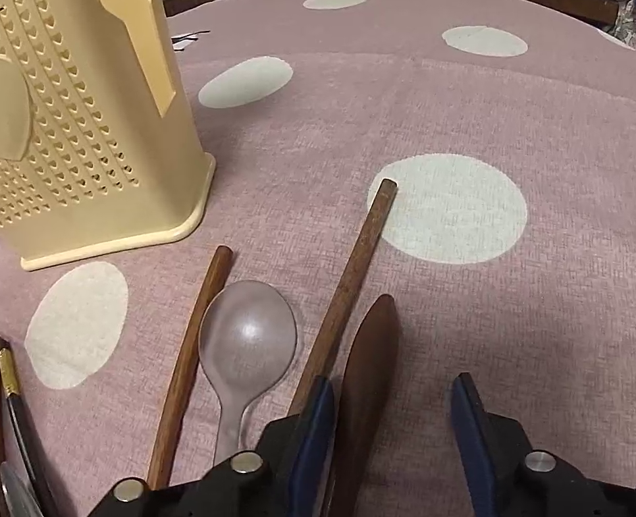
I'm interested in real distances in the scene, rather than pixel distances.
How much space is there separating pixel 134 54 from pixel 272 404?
0.14 meters

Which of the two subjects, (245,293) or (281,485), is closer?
(281,485)

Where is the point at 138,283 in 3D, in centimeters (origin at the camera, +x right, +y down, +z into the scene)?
(-8.4, 1.0, 17.6)

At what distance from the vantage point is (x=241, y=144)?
225 millimetres

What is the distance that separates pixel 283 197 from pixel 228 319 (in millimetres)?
71

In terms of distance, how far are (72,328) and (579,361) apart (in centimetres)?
21.7

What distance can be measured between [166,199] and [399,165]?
0.365 feet

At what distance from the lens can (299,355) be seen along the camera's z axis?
0.14 metres

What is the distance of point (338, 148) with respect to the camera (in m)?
0.21

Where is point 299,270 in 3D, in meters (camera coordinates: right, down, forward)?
(-0.007, 0.005, 0.162)

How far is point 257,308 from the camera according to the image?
141 mm

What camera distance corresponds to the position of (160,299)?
0.549 ft

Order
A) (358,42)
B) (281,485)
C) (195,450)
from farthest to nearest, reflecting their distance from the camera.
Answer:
(358,42) → (195,450) → (281,485)

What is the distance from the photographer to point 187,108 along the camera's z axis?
0.19 metres

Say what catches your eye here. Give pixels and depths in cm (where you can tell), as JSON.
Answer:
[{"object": "brown chopstick", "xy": [351, 272], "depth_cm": 15.5}, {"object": "clear plastic spoon", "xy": [246, 333]}]

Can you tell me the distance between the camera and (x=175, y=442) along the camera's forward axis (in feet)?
0.42

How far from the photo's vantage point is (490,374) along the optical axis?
122mm

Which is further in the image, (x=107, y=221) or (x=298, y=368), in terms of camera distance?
(x=107, y=221)
